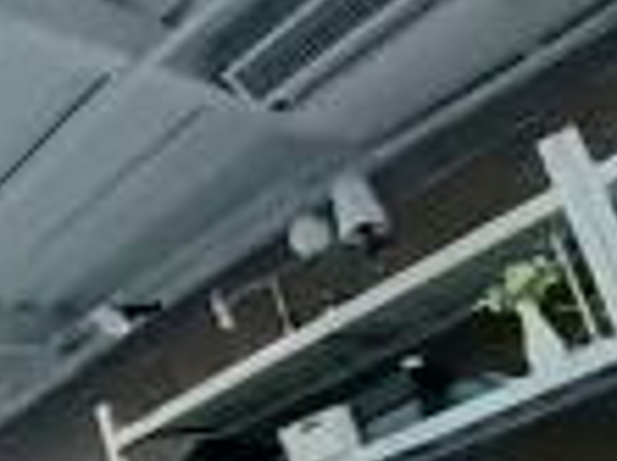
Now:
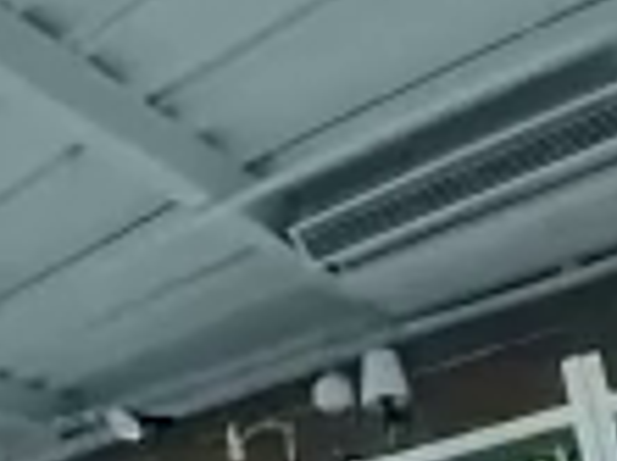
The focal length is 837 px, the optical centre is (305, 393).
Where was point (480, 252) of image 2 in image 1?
[433, 54]
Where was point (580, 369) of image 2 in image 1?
[558, 146]
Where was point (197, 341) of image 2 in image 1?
[170, 220]
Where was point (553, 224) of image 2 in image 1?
[503, 7]
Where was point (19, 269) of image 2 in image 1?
out of view
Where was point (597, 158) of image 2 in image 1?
out of view
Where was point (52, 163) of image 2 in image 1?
out of view
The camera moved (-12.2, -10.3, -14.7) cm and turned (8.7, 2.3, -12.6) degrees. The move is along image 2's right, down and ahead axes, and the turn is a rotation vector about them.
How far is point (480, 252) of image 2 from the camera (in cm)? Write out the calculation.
Match in image 1: (433, 54)
Lens distortion: too large to triangulate
Depth ≈ 288.0 cm
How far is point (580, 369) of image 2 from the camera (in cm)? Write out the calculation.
Match in image 1: (558, 146)
Lens distortion: too large to triangulate
Depth ≈ 230.7 cm
